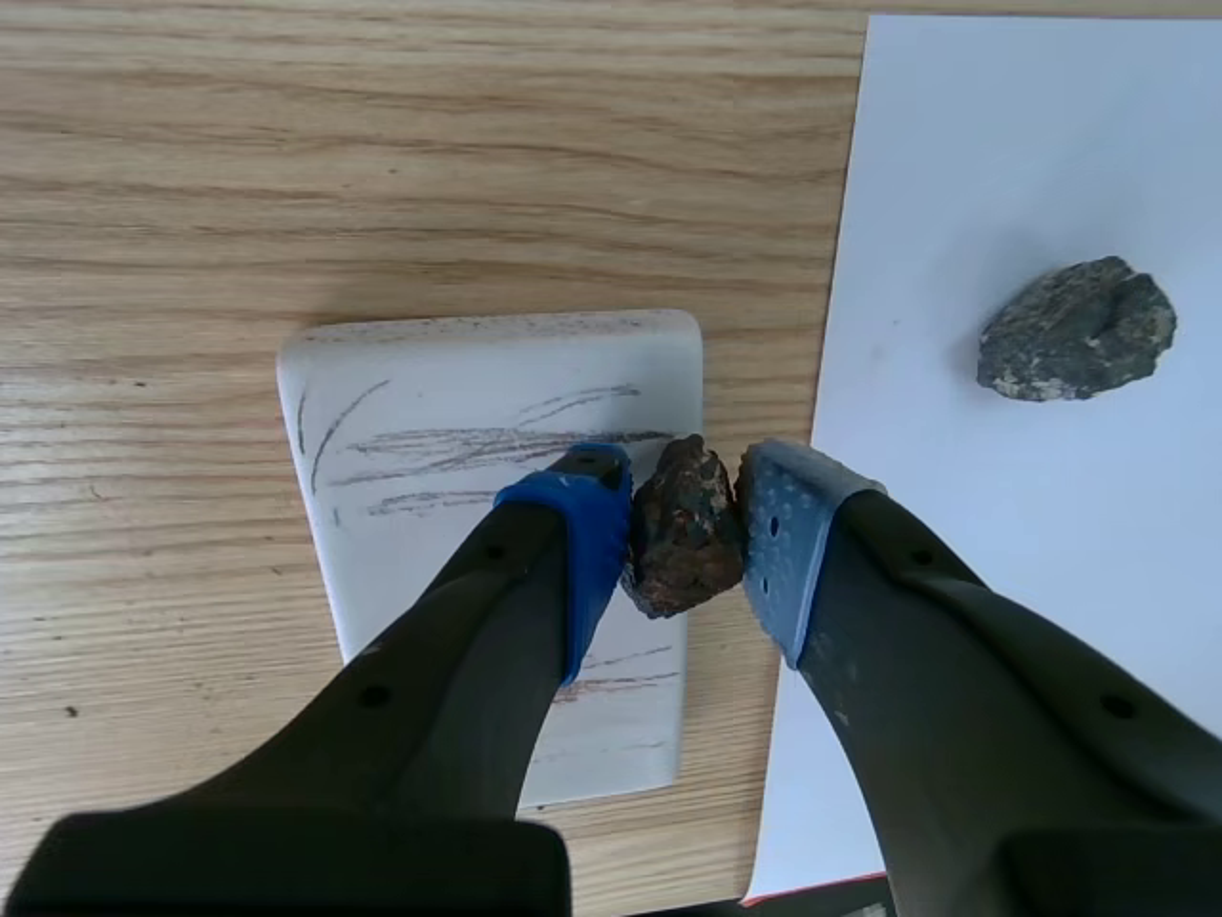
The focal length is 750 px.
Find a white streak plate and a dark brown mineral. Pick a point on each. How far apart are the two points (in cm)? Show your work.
White streak plate: at (411, 480), depth: about 11.5 cm
Dark brown mineral: at (682, 526), depth: about 12.6 cm
Offset across the image: about 4.3 cm
Depth offset = 12.6 - 11.5 = 1.1 cm
Distance = sqrt(offset across the image^2 + depth offset^2) = sqrt(4.3^2 + 1.1^2) = 4.4 cm
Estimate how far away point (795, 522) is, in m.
0.115
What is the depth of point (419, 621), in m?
0.085
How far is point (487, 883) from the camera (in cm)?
4.7
